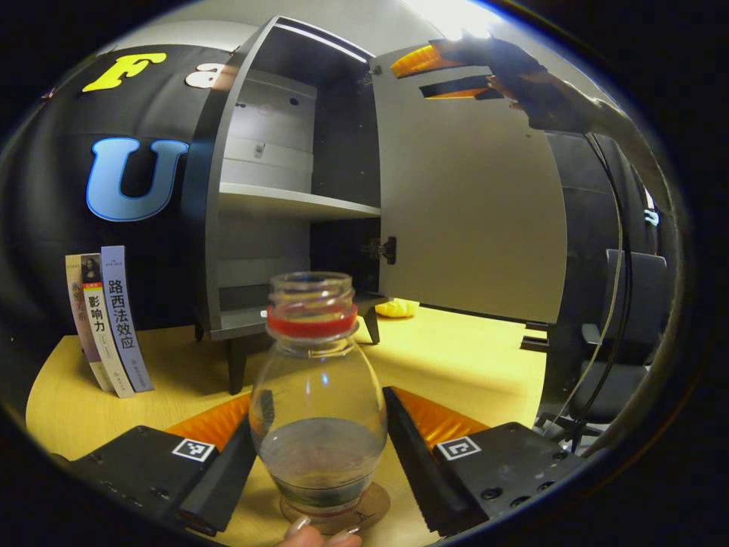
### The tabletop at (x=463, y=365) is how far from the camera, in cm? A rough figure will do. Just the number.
49

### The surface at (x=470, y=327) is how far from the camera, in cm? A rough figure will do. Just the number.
75

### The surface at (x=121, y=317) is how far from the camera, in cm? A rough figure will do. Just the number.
20

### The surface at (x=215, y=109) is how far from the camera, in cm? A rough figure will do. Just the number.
26

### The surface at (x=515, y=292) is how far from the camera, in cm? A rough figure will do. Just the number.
35

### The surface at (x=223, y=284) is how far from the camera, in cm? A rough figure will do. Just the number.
51

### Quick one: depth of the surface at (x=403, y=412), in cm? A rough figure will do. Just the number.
11

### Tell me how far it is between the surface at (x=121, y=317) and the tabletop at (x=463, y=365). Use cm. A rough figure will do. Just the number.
65

